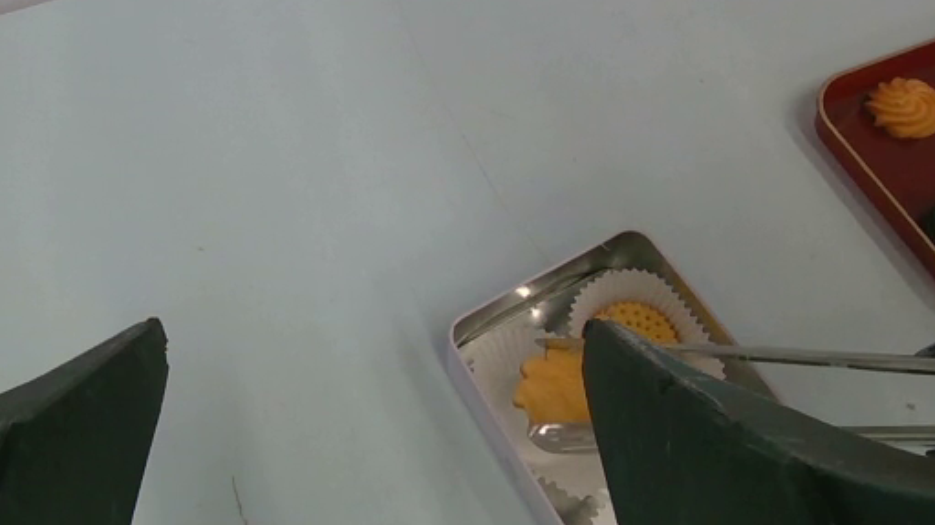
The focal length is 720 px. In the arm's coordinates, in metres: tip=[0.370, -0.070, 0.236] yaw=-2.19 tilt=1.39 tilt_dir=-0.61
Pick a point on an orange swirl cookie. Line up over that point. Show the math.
Orange swirl cookie: pixel (908, 108)
Spot straight below the gripper: (413, 517)
Error right in the picture: about 0.297 m
Error up in the picture: about 0.216 m
Picture right, in the arm's axes = (cos(yaw), sin(yaw)) = (cos(-2.19), sin(-2.19)) = (-0.580, -0.814)
Picture up, in the arm's axes = (-sin(yaw), cos(yaw)) = (0.814, -0.580)
Move = error right * picture right + error up * picture up = 0.297 * (-0.580, -0.814) + 0.216 * (0.814, -0.580) = (0.004, -0.367) m
Target = tip + move = (0.370, -0.070) + (0.004, -0.367) = (0.374, -0.437) m
Distance to move = sqrt(0.004^2 + (-0.367)^2) = 0.367 m
Lined up to begin with (within 0.02 m)? 0.367 >= 0.02, so no
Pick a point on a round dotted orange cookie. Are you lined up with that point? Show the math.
Round dotted orange cookie: pixel (655, 324)
Spot straight below the gripper: (413, 517)
Error right in the picture: about 0.127 m
Error up in the picture: about 0.088 m
Picture right, in the arm's axes = (cos(yaw), sin(yaw)) = (cos(-2.19), sin(-2.19)) = (-0.580, -0.814)
Picture up, in the arm's axes = (-sin(yaw), cos(yaw)) = (0.814, -0.580)
Move = error right * picture right + error up * picture up = 0.127 * (-0.580, -0.814) + 0.088 * (0.814, -0.580) = (-0.002, -0.154) m
Target = tip + move = (0.370, -0.070) + (-0.002, -0.154) = (0.368, -0.224) m
Distance to move = sqrt((-0.002)^2 + (-0.154)^2) = 0.154 m
Lined up (within 0.02 m)? 0.154 >= 0.02, so no
